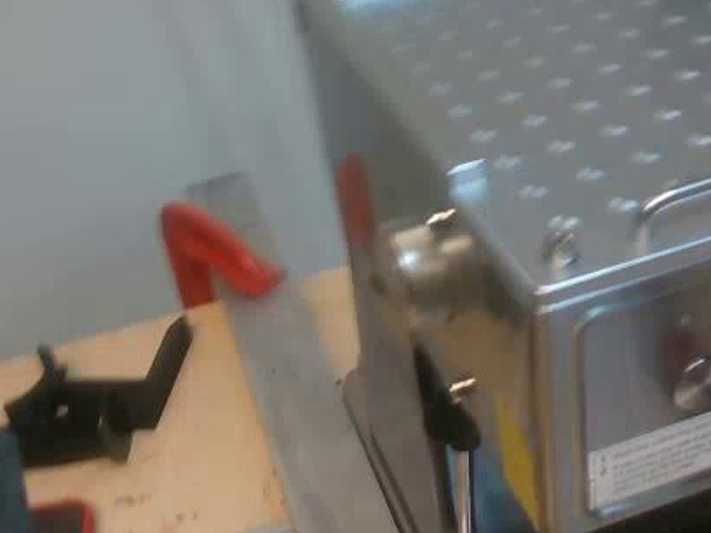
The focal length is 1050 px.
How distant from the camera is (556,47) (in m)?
0.377

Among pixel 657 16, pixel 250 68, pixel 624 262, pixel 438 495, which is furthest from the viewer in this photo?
pixel 250 68

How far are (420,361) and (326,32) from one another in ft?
0.455

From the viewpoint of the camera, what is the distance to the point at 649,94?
0.343m

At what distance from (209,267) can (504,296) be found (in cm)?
48.6

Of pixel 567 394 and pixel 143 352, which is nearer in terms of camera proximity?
pixel 567 394

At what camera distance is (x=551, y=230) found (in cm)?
28.8

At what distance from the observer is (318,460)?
23.48 inches

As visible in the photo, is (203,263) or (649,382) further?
(203,263)

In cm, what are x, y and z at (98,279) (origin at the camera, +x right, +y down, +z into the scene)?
(-26.4, 1.3, 109.1)

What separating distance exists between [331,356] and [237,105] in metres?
0.448

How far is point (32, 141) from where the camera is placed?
1.001m

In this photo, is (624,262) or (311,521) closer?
(624,262)

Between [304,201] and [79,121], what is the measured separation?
0.793ft

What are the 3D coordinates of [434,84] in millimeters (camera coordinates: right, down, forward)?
(28, -63, 366)

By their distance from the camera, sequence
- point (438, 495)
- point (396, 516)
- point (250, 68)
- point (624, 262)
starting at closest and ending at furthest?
point (624, 262)
point (438, 495)
point (396, 516)
point (250, 68)

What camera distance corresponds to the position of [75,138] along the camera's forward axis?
1.012 m

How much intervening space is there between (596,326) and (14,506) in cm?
18.9

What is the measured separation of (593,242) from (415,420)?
223 millimetres

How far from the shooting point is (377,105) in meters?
0.372

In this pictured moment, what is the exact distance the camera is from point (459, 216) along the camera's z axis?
0.312m

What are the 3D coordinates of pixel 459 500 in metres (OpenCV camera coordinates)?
(0.045, 0.103, 0.466)

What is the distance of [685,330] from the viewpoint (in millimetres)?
287
